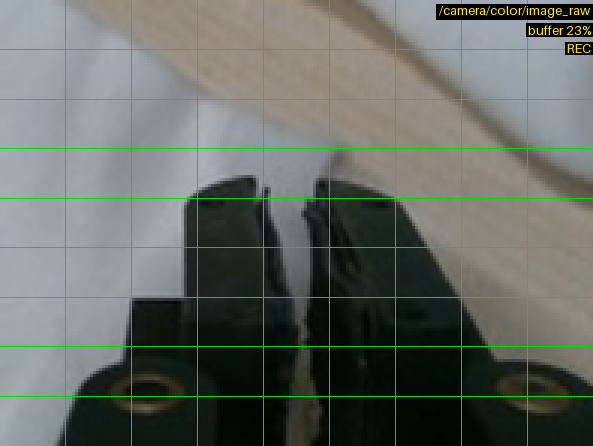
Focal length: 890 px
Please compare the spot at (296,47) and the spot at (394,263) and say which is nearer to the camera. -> The spot at (394,263)
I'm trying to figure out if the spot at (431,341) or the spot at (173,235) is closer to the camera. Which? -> The spot at (431,341)
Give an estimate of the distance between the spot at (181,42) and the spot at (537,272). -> 2.6 in
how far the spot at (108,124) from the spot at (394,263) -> 2.9 in
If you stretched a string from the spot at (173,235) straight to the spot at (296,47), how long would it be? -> 1.6 in
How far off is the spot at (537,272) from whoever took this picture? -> 5.0 in
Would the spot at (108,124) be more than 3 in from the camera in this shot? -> Yes
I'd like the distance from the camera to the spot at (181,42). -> 5.8 in
